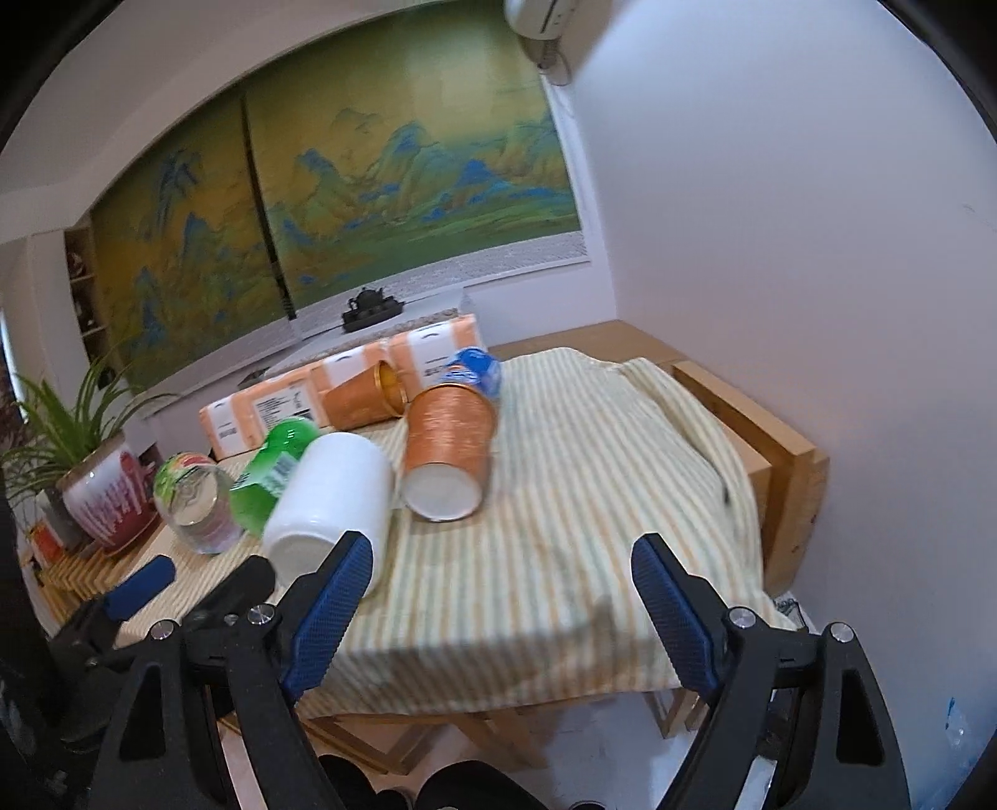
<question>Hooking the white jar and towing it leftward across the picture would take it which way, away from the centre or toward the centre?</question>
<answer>Away from the centre.</answer>
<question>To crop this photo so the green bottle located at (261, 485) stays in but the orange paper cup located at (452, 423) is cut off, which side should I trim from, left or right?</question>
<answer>Right.</answer>
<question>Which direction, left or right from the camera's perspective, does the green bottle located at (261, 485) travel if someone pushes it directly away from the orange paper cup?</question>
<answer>Left.</answer>
